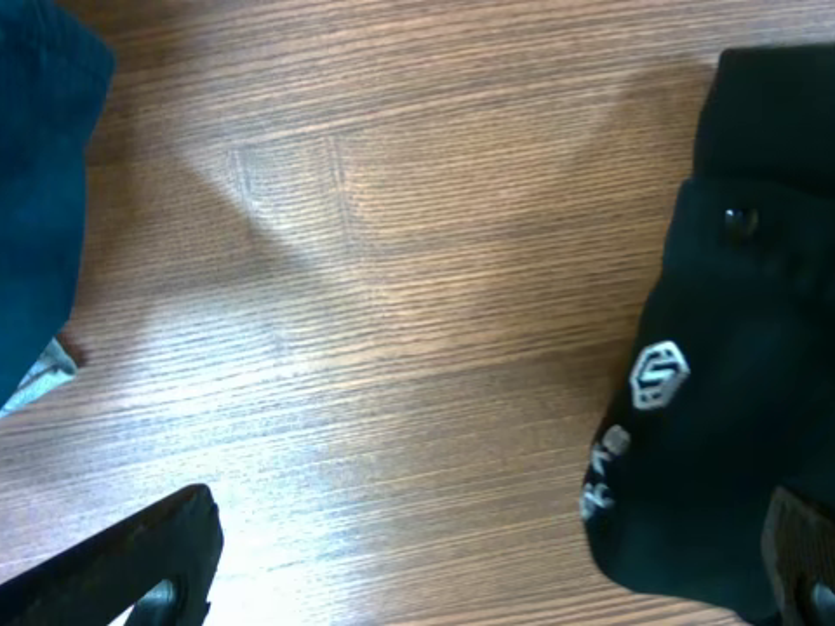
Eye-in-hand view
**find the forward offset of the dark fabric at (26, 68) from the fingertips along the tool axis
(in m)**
0.101 m

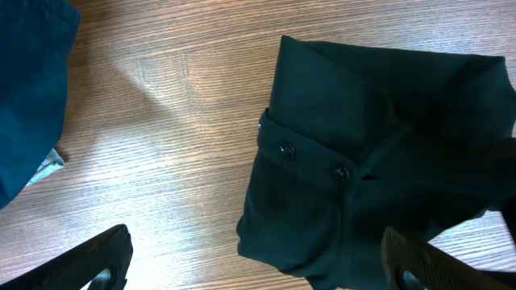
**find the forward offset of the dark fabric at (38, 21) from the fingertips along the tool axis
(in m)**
0.100 m

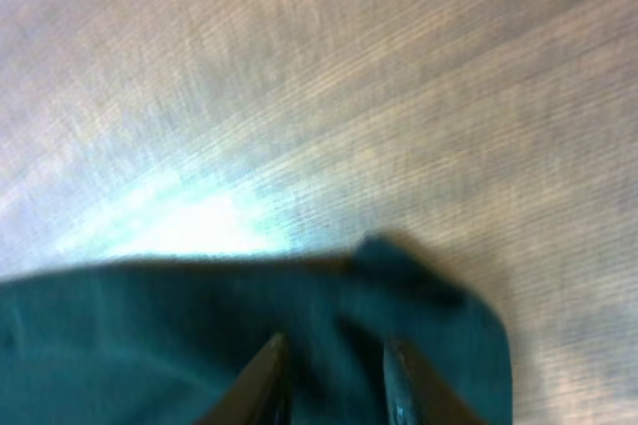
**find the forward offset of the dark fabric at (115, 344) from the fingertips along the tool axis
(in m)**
0.074 m

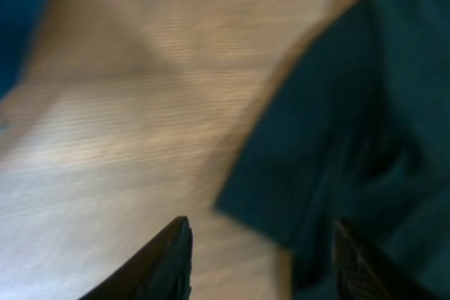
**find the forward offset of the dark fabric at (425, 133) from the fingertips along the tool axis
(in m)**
0.167 m

